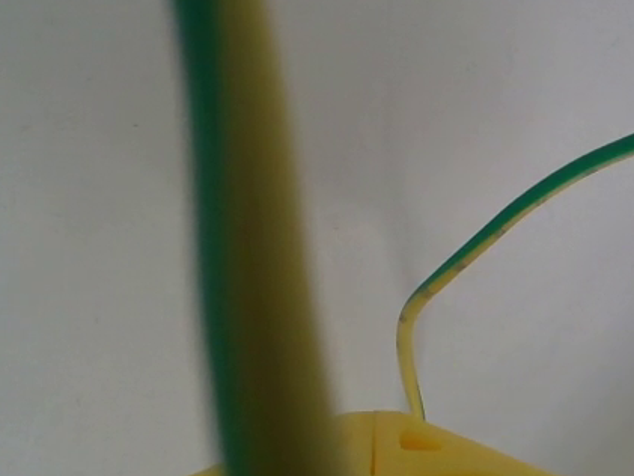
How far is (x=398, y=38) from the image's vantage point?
0.361 feet

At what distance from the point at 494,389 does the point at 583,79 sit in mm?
83

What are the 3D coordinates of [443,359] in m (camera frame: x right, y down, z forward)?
(0.032, 0.030, 0.146)

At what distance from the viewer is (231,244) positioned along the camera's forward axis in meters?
0.11

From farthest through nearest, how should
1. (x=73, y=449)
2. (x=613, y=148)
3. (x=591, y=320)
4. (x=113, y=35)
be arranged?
(x=591, y=320), (x=613, y=148), (x=73, y=449), (x=113, y=35)

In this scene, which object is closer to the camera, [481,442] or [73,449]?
[73,449]

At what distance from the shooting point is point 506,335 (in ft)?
0.50

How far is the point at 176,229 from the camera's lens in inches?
4.30

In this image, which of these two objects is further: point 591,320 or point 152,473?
point 591,320

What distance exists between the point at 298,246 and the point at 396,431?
0.05m

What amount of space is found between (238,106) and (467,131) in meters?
0.05

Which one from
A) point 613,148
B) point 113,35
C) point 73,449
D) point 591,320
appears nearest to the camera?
point 113,35

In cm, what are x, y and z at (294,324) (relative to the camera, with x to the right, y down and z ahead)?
(-0.4, 1.8, 12.3)

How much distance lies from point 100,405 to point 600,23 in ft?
0.43

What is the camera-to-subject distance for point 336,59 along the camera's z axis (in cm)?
10.7

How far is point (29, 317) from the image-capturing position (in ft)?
0.35

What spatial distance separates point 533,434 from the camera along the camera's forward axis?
17.0 cm

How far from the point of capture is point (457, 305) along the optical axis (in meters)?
0.14

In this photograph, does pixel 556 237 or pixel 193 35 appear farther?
pixel 556 237

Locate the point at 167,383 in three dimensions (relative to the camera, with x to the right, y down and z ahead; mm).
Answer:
(-30, 29, 121)

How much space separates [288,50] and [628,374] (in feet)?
0.47

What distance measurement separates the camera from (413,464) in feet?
0.24
